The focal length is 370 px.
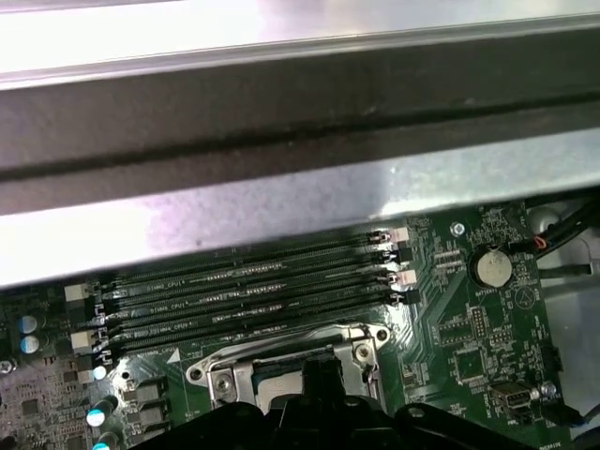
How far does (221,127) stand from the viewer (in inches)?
1.45

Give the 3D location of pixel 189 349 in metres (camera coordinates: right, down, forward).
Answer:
(-0.053, 0.058, 0.181)

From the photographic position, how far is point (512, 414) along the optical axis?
0.199 meters

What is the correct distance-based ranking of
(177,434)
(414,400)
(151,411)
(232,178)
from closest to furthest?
(232,178) → (177,434) → (151,411) → (414,400)

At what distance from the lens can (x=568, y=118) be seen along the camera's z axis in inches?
1.72

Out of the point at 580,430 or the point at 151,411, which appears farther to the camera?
the point at 580,430

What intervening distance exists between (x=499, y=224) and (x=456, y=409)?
4.05 inches

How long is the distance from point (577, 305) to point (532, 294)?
4.6 centimetres

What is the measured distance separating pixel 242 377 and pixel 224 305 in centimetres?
3.5

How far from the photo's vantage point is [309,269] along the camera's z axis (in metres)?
0.189

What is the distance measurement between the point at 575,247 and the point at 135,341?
26.0cm

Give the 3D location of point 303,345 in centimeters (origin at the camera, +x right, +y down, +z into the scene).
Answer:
(0.2, 5.7, 18.4)

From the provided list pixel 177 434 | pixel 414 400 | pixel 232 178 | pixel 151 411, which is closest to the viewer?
pixel 232 178

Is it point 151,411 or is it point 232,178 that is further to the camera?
point 151,411

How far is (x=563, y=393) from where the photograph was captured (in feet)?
0.721

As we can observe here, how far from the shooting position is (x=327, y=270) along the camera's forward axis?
18.9 centimetres

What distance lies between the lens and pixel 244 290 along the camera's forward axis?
184 millimetres

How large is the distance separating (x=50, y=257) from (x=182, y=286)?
151 mm

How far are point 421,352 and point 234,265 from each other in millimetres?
108

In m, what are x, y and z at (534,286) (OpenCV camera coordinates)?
(0.133, 0.032, 0.207)

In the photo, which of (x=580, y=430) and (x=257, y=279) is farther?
(x=580, y=430)

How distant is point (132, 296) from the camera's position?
0.580 feet

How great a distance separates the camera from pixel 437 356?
197 mm
